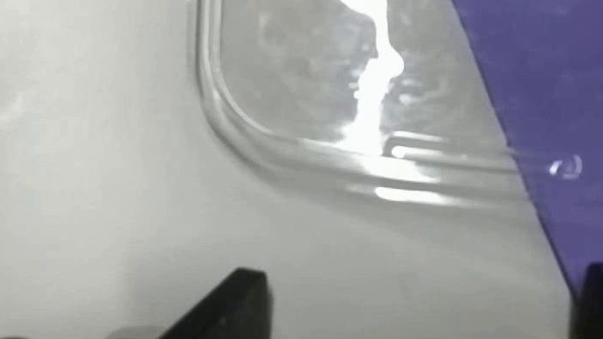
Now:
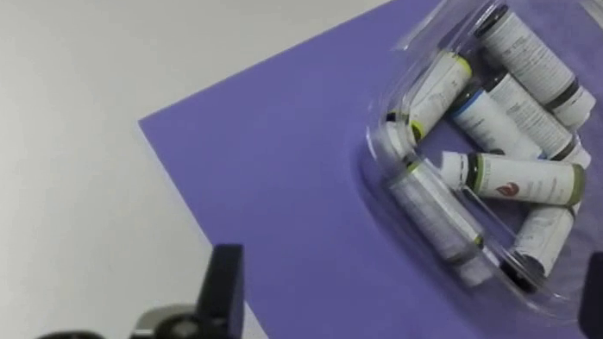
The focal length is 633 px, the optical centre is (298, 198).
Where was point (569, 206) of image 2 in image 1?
out of view
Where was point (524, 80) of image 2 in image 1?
out of view
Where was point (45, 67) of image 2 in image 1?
out of view
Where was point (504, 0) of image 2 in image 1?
out of view
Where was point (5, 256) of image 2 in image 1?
out of view
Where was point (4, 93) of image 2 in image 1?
out of view
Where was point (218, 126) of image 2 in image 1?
out of view
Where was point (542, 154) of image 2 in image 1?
out of view
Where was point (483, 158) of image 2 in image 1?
out of view
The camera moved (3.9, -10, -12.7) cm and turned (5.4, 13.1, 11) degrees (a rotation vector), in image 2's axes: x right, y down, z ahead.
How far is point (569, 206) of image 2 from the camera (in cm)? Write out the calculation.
In image 1: out of view, so can't triangulate
Depth by eye ≈ 35.9 cm
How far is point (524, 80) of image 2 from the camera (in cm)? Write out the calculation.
In image 1: out of view, so can't triangulate
Depth by eye ≈ 36.6 cm
